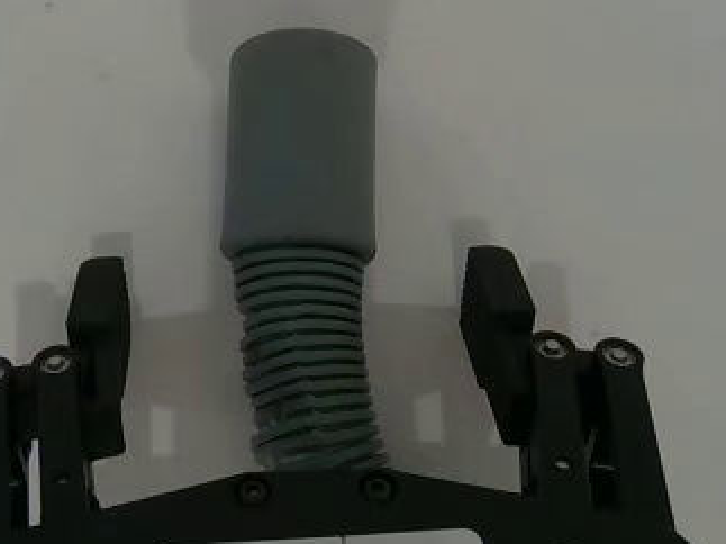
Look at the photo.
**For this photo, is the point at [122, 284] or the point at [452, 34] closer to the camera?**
That's the point at [122, 284].

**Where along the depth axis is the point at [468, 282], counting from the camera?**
18.0 centimeters.

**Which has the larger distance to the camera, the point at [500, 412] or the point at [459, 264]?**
The point at [459, 264], I'd say.

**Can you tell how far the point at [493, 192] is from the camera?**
Roughly 19.8 centimeters from the viewpoint.

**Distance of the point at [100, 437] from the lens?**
The camera is 15.4 centimeters from the point at [100, 437].

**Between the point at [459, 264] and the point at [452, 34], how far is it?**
It's about 5.2 centimeters.

